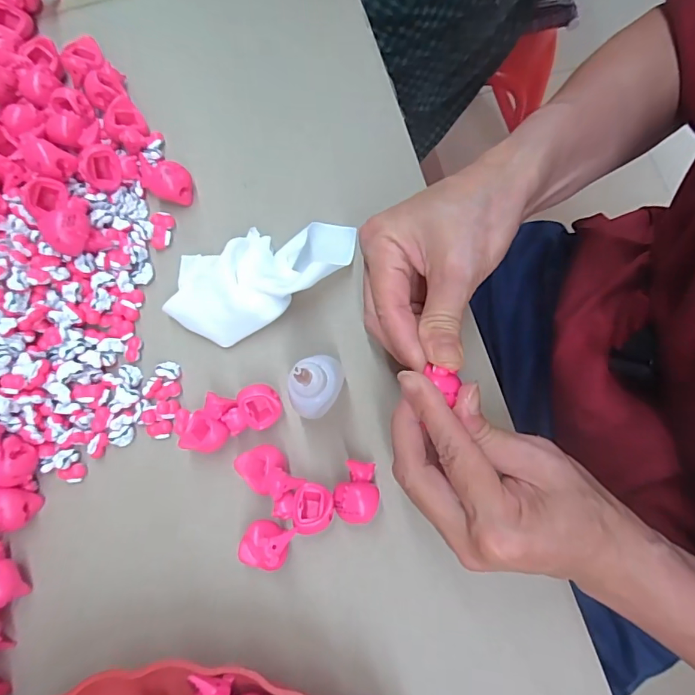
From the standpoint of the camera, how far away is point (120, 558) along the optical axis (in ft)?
0.863

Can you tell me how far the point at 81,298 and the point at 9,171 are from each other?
8.7cm

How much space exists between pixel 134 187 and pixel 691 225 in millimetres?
331

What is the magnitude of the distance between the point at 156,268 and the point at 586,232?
0.319 metres

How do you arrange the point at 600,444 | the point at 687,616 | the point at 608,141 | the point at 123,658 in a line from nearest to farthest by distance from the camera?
the point at 687,616 → the point at 123,658 → the point at 608,141 → the point at 600,444

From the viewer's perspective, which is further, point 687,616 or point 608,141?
point 608,141

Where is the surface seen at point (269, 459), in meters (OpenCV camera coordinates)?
(-0.042, 0.061, 0.251)

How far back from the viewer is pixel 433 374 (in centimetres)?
22.3

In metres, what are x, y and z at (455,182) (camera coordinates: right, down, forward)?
(0.052, -0.080, 0.225)

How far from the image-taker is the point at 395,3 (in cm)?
47.0

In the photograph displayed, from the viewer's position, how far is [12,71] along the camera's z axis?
30.0cm

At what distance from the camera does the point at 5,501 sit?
0.253 meters

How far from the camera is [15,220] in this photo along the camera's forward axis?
0.269 meters

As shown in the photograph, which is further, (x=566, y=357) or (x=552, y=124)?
(x=566, y=357)

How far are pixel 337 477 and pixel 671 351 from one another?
0.675ft

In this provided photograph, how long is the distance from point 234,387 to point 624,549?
0.215 metres

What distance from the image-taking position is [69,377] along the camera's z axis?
264 mm

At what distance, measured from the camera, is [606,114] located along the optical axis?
26.5 centimetres

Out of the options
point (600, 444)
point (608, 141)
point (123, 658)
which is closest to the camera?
point (123, 658)

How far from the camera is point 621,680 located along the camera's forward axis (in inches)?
15.14

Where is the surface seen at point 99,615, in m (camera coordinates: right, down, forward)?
(-0.136, 0.147, 0.255)

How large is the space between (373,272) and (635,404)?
22.0 cm
